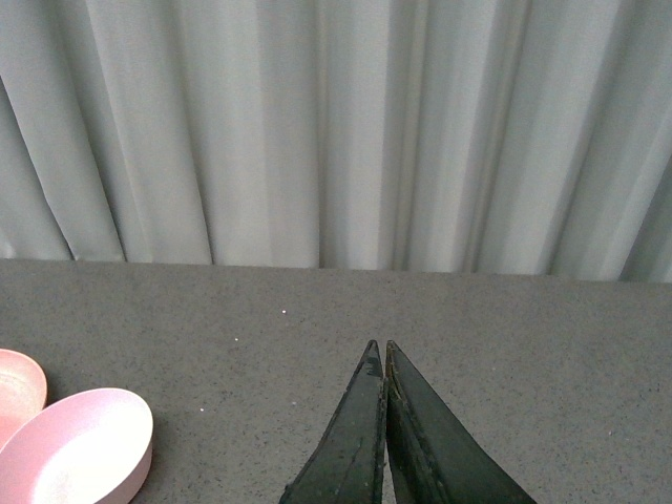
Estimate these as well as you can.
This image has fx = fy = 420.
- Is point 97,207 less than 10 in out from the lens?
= No
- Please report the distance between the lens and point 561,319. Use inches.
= 22.0
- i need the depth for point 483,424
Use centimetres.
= 42.0
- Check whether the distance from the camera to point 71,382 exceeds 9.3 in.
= Yes
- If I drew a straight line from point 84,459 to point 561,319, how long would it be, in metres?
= 0.571
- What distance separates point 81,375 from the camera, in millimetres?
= 474
